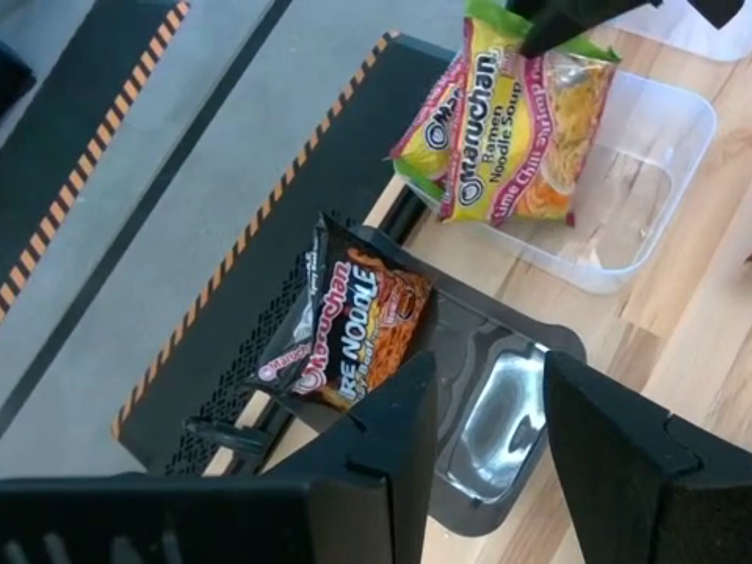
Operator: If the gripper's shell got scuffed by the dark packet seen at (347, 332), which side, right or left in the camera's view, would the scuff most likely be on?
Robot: Left
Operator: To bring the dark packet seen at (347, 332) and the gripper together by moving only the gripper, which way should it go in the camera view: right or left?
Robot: Left
